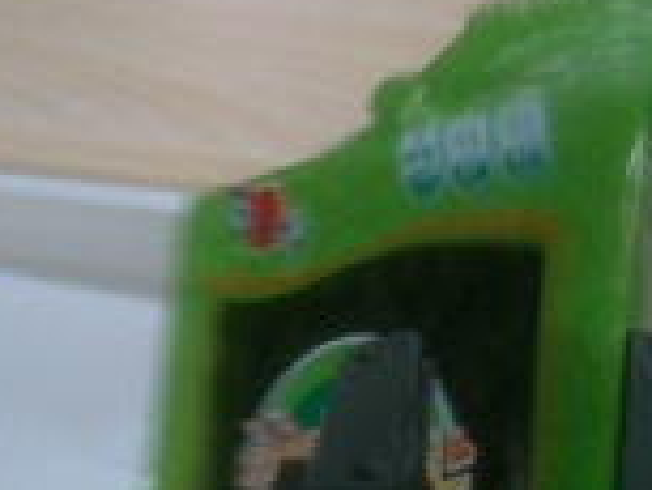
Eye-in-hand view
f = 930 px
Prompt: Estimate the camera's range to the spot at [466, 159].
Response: about 12.1 cm

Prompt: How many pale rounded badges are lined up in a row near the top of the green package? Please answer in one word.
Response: Three

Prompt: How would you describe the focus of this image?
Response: Blurry and out of focus.

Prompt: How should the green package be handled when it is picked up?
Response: It should be grasped gently but securely so that the packaging is not crushed or torn.

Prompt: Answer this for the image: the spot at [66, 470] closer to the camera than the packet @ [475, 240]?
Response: no

